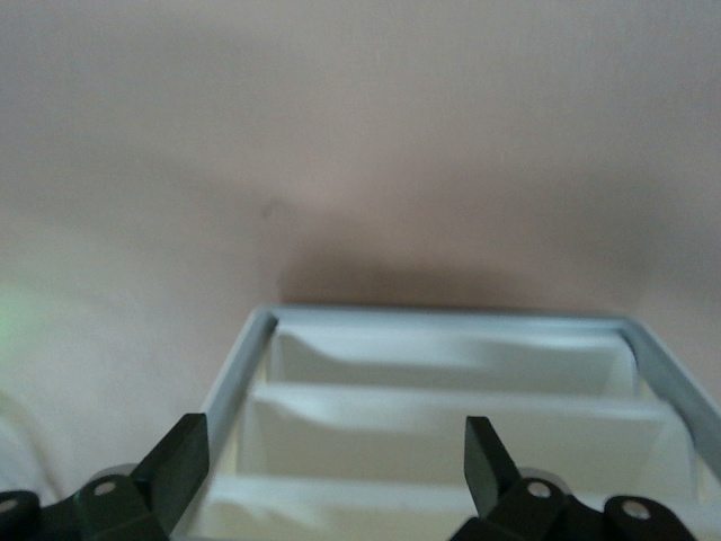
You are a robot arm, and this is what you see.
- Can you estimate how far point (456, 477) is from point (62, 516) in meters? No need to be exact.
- 0.23m
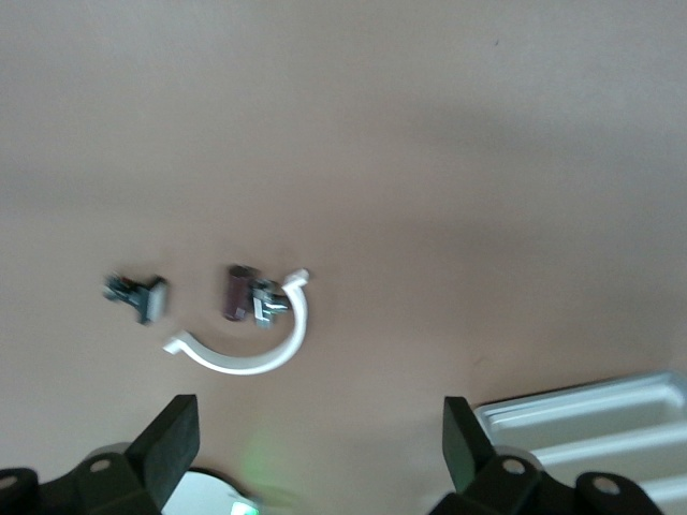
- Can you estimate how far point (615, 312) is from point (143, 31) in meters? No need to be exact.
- 0.62m
